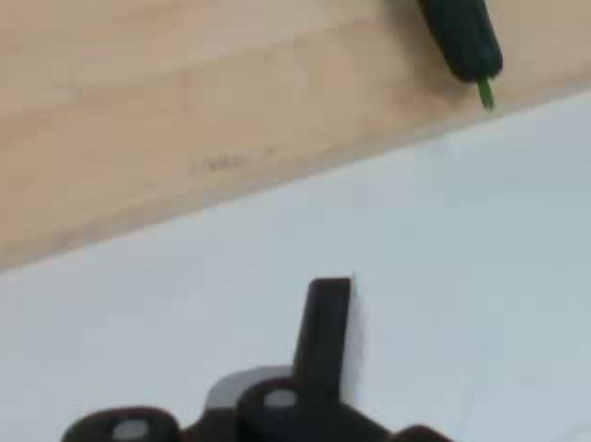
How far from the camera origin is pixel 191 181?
37.3cm

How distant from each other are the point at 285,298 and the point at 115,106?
0.086 m

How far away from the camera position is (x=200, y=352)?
1.170ft

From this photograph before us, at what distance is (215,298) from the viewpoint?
36.4cm

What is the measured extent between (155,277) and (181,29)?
9.0 centimetres

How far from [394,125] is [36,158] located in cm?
11.6

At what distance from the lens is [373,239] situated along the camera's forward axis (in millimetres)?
375

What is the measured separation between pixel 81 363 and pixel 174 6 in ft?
0.423

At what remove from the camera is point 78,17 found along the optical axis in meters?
0.398

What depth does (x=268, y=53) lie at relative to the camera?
39.5cm

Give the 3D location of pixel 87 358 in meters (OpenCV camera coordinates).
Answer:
(-0.062, 0.041, 0.355)

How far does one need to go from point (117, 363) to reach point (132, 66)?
102 millimetres

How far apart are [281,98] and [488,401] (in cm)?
12.3

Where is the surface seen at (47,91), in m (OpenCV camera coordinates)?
(-0.081, -0.043, 0.386)

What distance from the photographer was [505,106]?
15.51 inches

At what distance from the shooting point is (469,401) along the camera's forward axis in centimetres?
35.3

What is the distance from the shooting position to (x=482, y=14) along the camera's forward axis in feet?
1.222

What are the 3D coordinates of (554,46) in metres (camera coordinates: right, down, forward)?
(0.093, -0.063, 0.403)
